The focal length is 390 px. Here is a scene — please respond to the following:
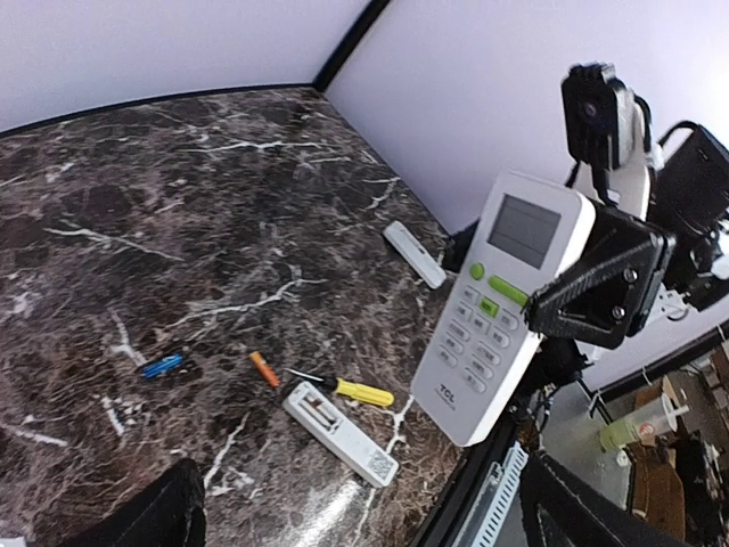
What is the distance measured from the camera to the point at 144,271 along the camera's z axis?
0.385m

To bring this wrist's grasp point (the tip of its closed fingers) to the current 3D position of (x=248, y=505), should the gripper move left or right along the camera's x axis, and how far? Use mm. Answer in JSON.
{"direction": "left", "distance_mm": 103}

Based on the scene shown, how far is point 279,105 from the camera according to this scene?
2.308 ft

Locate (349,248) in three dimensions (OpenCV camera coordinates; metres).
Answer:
(-0.009, -0.039, 0.592)

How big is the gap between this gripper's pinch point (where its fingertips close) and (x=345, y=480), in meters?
0.342

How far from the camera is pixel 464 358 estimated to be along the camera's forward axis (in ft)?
0.618

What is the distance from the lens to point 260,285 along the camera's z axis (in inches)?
18.37

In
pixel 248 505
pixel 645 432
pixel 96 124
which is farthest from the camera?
pixel 645 432

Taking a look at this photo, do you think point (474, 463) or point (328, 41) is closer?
point (474, 463)

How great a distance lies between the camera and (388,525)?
381mm

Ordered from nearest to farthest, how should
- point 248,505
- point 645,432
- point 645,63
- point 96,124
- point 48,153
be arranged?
point 248,505, point 48,153, point 96,124, point 645,63, point 645,432

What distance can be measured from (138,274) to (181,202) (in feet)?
0.407

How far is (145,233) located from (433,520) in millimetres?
491

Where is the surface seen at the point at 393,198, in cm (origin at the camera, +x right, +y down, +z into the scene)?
(7.4, -14.6, 74.3)

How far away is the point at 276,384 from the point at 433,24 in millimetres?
749

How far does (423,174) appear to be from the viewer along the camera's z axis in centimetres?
85.5

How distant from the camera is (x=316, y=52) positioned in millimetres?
773

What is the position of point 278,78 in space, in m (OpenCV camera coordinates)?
(-0.165, -0.425, 0.762)

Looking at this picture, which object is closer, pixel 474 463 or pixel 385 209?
pixel 474 463

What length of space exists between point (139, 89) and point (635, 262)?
658 millimetres

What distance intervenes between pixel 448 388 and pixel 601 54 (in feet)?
2.311

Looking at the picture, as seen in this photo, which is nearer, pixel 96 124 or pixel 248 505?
pixel 248 505

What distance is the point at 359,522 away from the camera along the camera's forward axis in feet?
1.205

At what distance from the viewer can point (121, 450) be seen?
0.281 metres

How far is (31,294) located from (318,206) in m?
0.425

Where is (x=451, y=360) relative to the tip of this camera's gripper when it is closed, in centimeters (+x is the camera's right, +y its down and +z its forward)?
(4.7, -1.0, 10.2)

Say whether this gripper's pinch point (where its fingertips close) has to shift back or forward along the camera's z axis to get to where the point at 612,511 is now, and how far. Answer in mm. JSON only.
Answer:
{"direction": "back", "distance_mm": 35}
